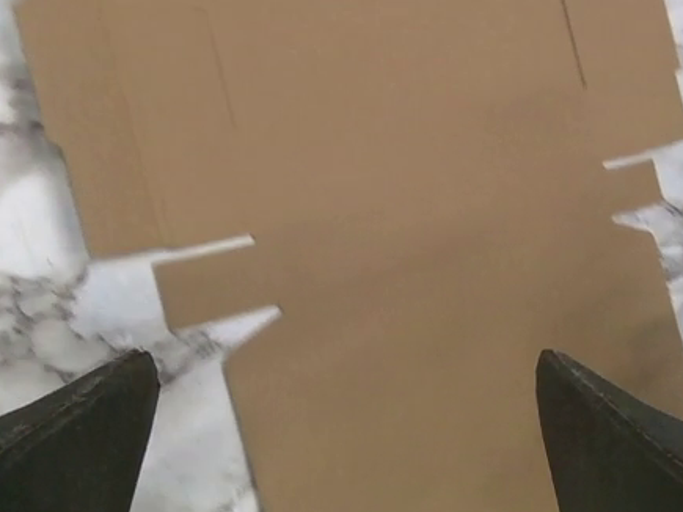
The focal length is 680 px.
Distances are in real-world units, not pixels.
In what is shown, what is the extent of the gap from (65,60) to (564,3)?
0.828ft

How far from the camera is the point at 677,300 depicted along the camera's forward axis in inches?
14.41

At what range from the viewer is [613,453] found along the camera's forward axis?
0.099 meters

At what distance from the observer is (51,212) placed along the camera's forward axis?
0.238 m

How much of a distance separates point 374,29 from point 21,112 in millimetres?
150

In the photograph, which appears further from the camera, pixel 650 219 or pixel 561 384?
pixel 650 219

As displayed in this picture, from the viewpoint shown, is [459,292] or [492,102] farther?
[492,102]

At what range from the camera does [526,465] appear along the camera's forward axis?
1.006 ft

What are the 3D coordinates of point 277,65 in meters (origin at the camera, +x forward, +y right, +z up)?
(0.282, -0.026, 0.078)

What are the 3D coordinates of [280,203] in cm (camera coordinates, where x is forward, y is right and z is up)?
(27.4, -2.4, 2.1)

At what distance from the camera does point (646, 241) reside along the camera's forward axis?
36.1 cm

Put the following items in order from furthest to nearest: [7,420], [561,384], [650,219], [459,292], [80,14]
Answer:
[650,219]
[459,292]
[80,14]
[561,384]
[7,420]

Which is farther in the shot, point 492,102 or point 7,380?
point 492,102

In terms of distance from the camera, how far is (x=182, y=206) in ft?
0.845

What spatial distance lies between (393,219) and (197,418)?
116mm

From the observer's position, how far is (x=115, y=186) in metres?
0.248

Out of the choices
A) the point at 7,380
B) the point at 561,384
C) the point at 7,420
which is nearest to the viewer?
the point at 7,420

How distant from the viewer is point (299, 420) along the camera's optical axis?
10.38 inches

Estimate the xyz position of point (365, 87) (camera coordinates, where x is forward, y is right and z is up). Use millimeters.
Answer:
(299, 11, 73)

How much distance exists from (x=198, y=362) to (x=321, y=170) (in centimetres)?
9.2

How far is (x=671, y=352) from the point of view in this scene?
357 millimetres

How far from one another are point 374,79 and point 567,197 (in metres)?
0.118
